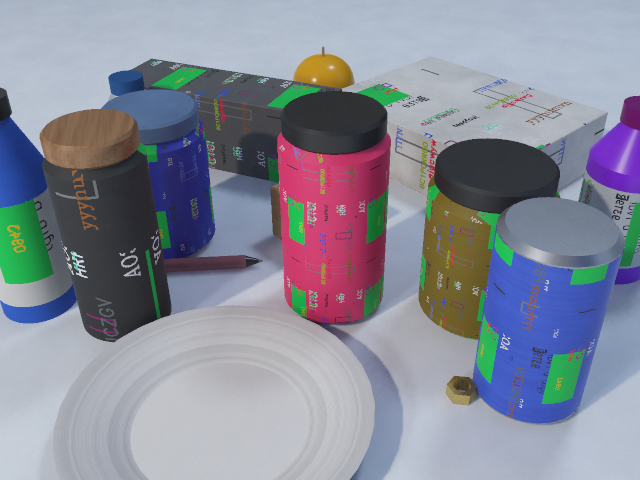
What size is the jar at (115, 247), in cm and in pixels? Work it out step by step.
True size ≈ 14.5 cm
Endpoints: (82, 110), (136, 328)
Apparent size = √((136 − 82)² + (328 − 110)²) = 225 px
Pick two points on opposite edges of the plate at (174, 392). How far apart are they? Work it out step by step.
True size ≈ 18.0 cm
Endpoints: (67, 392), (372, 392)
Apparent size = 372 − 67 = 305 px
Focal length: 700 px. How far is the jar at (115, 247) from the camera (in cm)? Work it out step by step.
Depth = focal length × true size / apparent size = 700 × 14.5 / 225 = 45.1 cm
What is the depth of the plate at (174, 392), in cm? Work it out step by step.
Depth = focal length × true size / apparent size = 700 × 18.0 / 305 = 41.3 cm
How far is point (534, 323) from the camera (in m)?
0.373
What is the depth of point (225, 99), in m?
0.640
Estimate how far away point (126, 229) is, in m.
0.429
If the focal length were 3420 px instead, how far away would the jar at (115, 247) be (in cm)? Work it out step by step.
Depth = focal length × true size / apparent size = 3420 × 14.5 / 225 = 220.4 cm
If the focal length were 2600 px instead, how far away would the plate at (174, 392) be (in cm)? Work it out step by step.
Depth = focal length × true size / apparent size = 2600 × 18.0 / 305 = 153.4 cm
